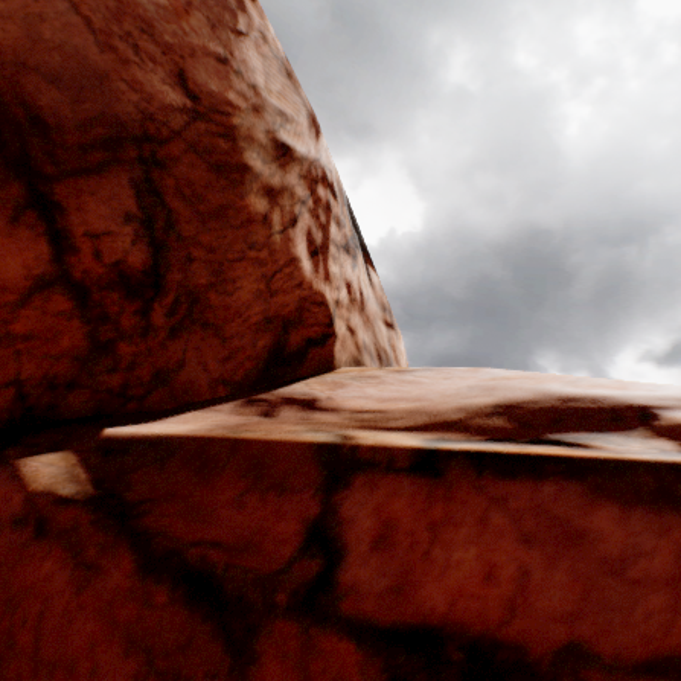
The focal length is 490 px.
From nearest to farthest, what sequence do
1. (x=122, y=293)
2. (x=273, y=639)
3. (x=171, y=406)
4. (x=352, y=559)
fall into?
(x=273, y=639) < (x=352, y=559) < (x=122, y=293) < (x=171, y=406)

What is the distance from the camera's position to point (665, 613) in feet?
8.71

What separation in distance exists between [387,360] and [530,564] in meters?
6.76

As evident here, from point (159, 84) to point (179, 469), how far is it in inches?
170

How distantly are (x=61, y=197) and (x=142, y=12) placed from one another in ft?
9.01

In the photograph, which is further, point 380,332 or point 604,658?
point 380,332

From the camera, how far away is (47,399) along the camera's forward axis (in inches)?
214

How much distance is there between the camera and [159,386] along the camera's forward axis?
19.0 ft

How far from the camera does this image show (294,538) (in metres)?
3.55

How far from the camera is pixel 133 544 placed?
354cm

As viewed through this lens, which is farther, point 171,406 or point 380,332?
point 380,332

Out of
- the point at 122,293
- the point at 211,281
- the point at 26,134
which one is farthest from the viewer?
the point at 211,281

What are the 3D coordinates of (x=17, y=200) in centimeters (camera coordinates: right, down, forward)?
(-318, -139, 467)

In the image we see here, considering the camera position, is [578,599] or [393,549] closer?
[578,599]

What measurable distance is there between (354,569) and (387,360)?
21.4 feet

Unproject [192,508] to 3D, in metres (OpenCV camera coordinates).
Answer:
(-1.16, 1.29, 4.00)

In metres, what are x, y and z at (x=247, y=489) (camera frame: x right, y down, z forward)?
(-0.73, 1.14, 3.96)

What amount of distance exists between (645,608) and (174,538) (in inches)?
113

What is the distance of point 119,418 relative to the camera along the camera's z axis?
217 inches

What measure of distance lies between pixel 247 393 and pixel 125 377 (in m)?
1.52

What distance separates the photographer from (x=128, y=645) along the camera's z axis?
323cm

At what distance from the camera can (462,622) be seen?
291 centimetres

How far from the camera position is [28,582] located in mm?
3528
